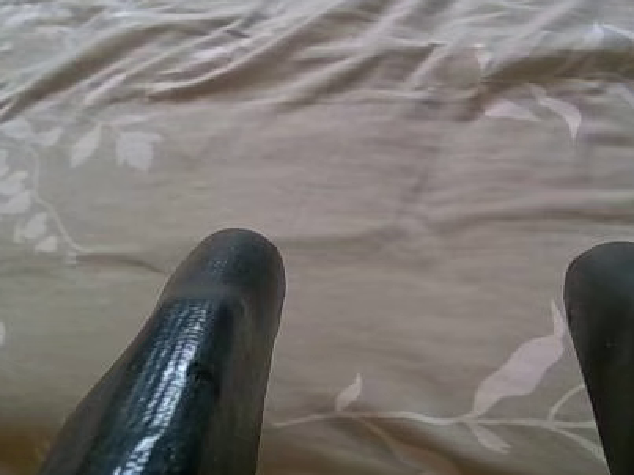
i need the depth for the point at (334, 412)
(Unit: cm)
around 32.2 centimeters
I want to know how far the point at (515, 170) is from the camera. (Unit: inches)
around 14.5 inches
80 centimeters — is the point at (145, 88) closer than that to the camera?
yes
